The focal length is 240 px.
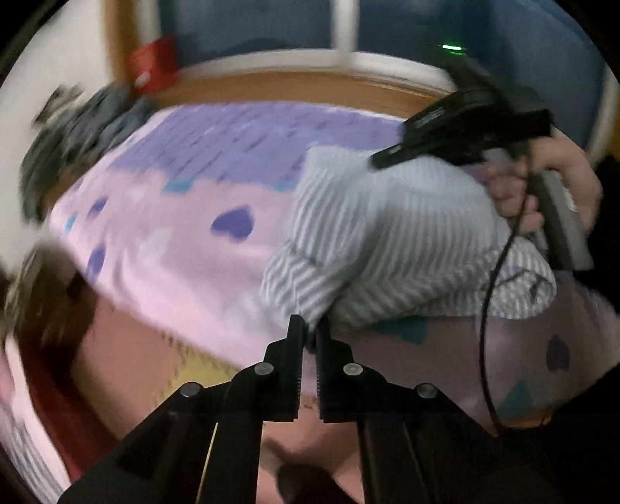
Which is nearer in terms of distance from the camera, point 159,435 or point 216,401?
point 159,435

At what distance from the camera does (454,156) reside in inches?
6.17

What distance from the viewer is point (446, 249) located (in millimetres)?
146

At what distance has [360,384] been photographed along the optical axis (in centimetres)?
7.6

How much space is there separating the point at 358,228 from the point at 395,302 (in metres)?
0.06

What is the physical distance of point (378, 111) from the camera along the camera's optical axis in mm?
393

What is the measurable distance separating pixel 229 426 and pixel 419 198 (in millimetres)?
169

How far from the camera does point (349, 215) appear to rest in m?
0.15

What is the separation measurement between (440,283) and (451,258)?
0.065ft

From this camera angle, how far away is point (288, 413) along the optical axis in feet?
0.22

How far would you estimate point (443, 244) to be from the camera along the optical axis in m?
0.14

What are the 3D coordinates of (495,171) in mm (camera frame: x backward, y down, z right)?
(-142, -74, 155)

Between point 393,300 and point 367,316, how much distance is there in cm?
2.1

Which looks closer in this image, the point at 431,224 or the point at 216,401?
the point at 216,401

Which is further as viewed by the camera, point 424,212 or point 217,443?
point 424,212

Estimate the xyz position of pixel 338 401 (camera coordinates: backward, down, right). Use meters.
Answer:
(-0.070, 0.047, 0.010)

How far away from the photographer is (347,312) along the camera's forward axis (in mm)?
149
